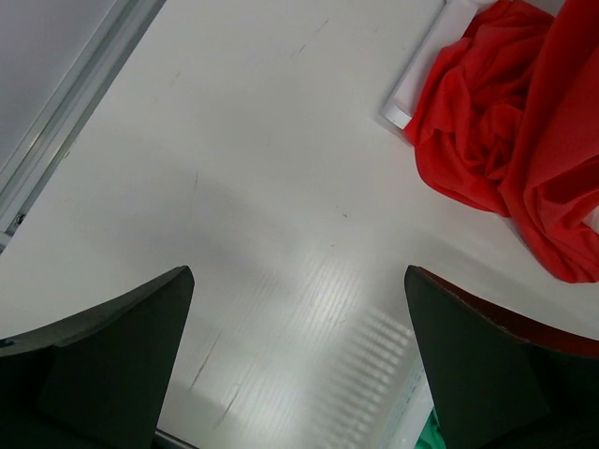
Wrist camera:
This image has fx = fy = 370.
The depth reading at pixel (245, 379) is 0.35 metres.
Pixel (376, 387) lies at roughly 0.37 metres from the camera.
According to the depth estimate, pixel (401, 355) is 0.37 metres from the camera.
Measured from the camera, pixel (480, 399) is 0.09 metres away.
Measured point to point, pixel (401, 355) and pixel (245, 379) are 0.16 metres apart.
